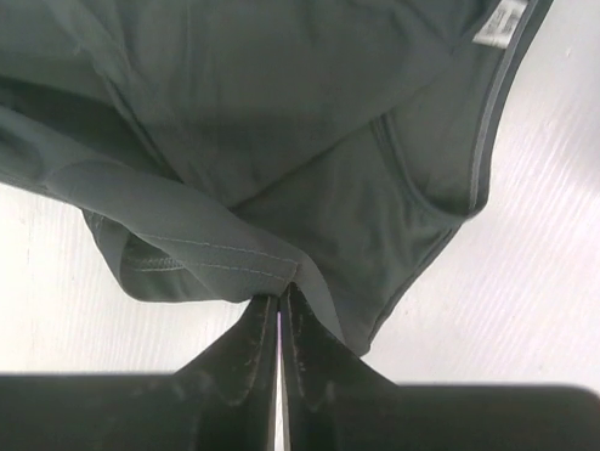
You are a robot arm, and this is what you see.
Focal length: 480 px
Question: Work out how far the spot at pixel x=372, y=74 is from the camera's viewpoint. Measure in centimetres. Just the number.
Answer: 24.7

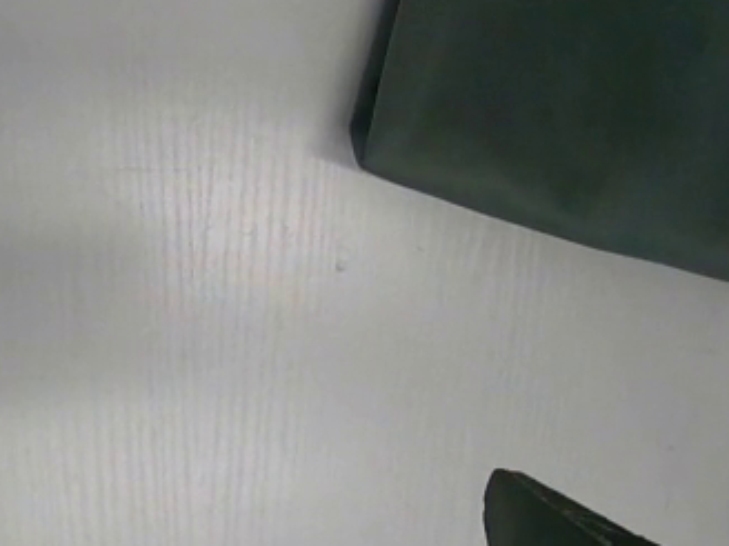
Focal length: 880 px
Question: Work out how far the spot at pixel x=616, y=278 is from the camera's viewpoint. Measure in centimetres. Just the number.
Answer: 35.0

